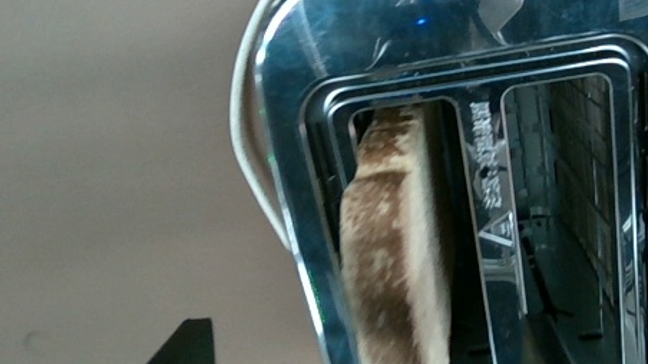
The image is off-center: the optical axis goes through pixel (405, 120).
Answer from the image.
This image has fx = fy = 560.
Estimate the bread slice's position minus the fingertip point, component-wise along the camera axes x right, y down, z forward, in cm.

0.7, -2.6, -0.3

If the gripper's fingertips are the origin and the axes are the camera's (x right, y down, z forward), what are the toaster's coordinates in cm?

5.2, -9.4, 1.2

